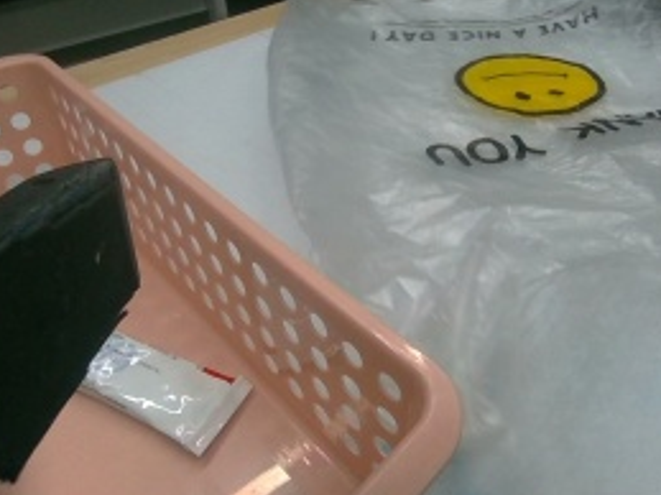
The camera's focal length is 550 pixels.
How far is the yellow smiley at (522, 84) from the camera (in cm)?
43.5
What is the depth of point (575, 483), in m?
0.20
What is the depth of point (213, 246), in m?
0.20
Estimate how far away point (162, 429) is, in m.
0.20
